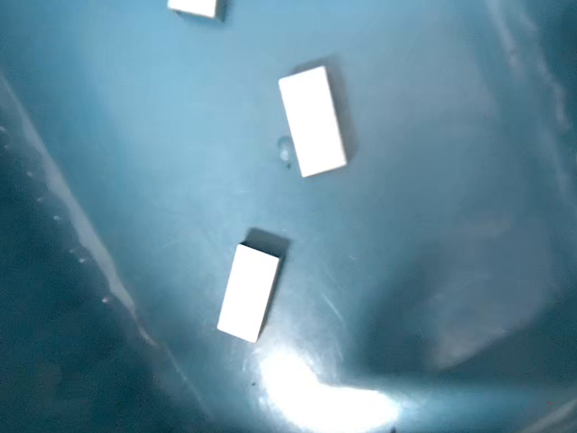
Q1. Report the depth value at pixel (x=462, y=285).
A1. Approximately 10.3 centimeters

Q2. Can you tell how far pixel (x=281, y=122) is from the camera?
A2. Approximately 10.7 centimeters

Q3. Please report the distance between the lens and pixel (x=43, y=91).
A3. Approximately 12.0 centimeters

Q4. What's the range from the camera to pixel (x=7, y=197)?
A4. Approximately 12.0 centimeters

